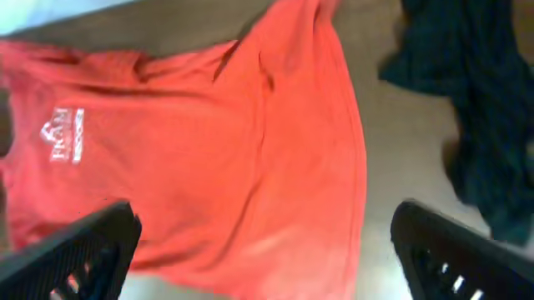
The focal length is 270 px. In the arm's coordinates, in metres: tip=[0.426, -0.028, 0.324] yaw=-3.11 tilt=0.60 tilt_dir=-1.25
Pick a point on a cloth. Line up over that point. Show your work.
Cloth: at (210, 133)
Spot straight below the gripper: (305, 203)
Offset right in the picture: about -0.155 m
Offset up in the picture: about 0.110 m
Picture right, in the arm's axes = (cos(yaw), sin(yaw)) = (cos(-3.11), sin(-3.11)) = (-1.000, -0.032)
Picture up, in the arm's axes = (-sin(yaw), cos(yaw)) = (0.032, -1.000)
Move = offset right * picture right + offset up * picture up = -0.155 * (-1.000, -0.032) + 0.110 * (0.032, -1.000) = (0.159, -0.105) m
New position = tip + move = (0.426, -0.028) + (0.159, -0.105) = (0.585, -0.133) m
Length of the move = sqrt(0.159^2 + (-0.105)^2) = 0.191 m
Lined up before moving (within 0.02 m)? 0.191 >= 0.02, so no
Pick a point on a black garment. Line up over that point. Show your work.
Black garment: at (459, 62)
Spot straight below the gripper: (305, 203)
Offset right in the picture: about 0.208 m
Offset up in the picture: about 0.192 m
Picture right, in the arm's axes = (cos(yaw), sin(yaw)) = (cos(-3.11), sin(-3.11)) = (-1.000, -0.032)
Picture up, in the arm's axes = (-sin(yaw), cos(yaw)) = (0.032, -1.000)
Move = offset right * picture right + offset up * picture up = 0.208 * (-1.000, -0.032) + 0.192 * (0.032, -1.000) = (-0.202, -0.199) m
New position = tip + move = (0.426, -0.028) + (-0.202, -0.199) = (0.224, -0.227) m
Length of the move = sqrt((-0.202)^2 + (-0.199)^2) = 0.284 m
Lined up before moving (within 0.02 m)? 0.284 >= 0.02, so no
